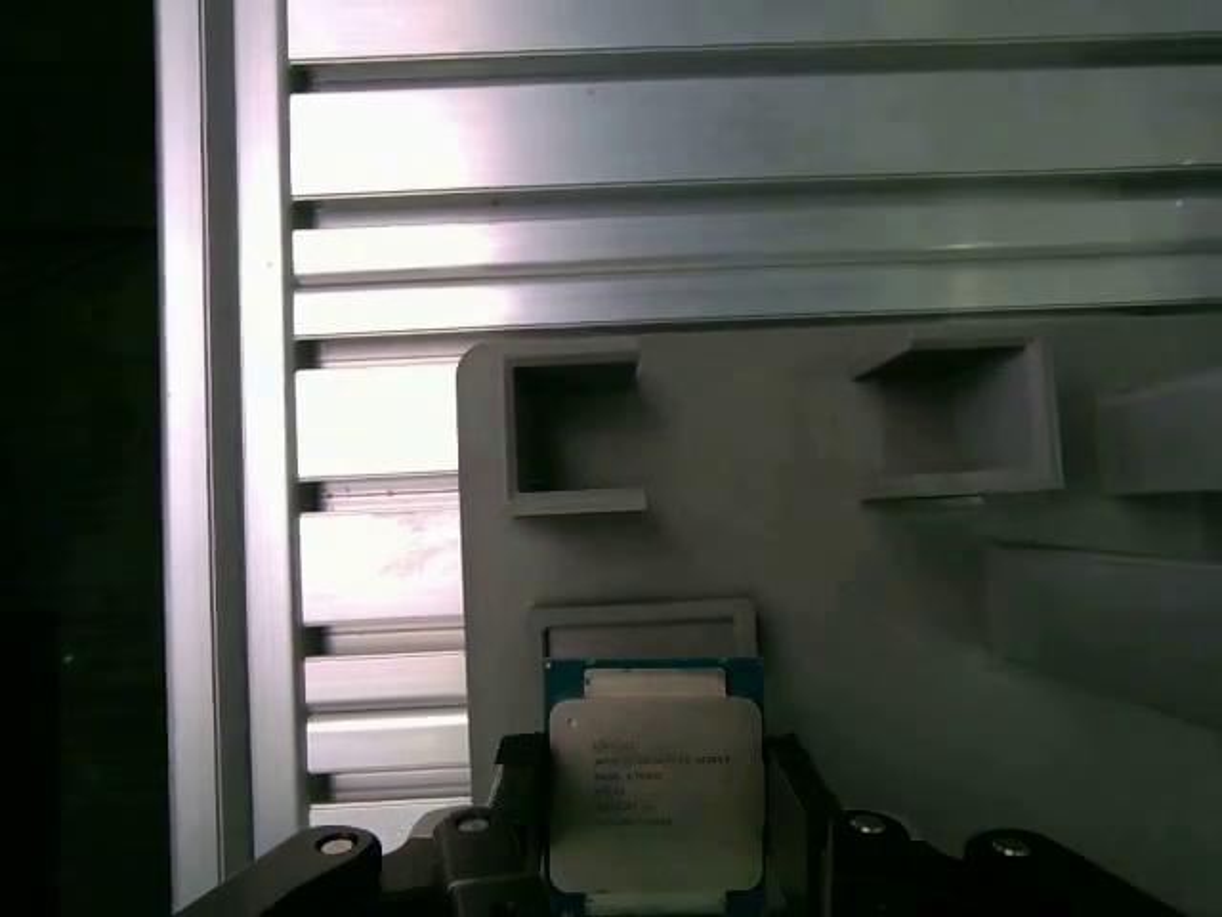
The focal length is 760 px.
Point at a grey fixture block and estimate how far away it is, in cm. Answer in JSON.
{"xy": [957, 409], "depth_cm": 20.4}
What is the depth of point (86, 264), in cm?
104.4
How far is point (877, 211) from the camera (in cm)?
21.8
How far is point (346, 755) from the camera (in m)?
0.207
